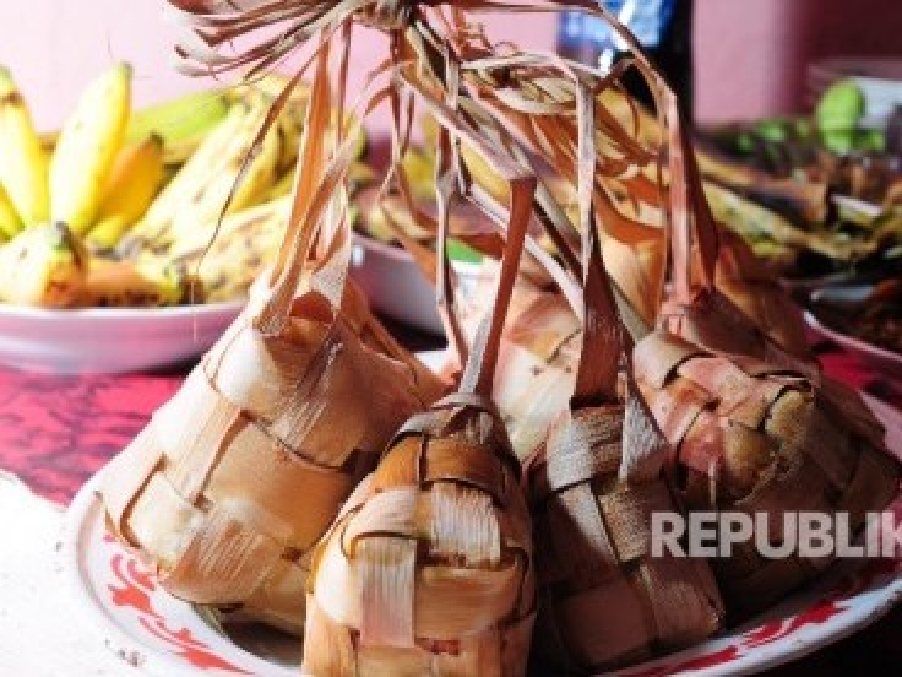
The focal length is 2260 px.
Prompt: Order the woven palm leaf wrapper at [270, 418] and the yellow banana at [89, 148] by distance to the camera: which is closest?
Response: woven palm leaf wrapper

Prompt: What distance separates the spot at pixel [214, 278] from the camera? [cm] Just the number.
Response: 121.2

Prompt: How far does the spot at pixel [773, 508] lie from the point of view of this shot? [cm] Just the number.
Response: 87.3

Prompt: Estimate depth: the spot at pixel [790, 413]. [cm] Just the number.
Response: 88.0

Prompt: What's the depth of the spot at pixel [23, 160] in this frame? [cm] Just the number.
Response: 128.6

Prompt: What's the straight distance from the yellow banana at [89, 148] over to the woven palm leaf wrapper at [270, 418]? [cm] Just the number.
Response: 48.8

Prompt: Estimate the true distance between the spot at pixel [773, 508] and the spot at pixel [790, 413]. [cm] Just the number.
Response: 3.8

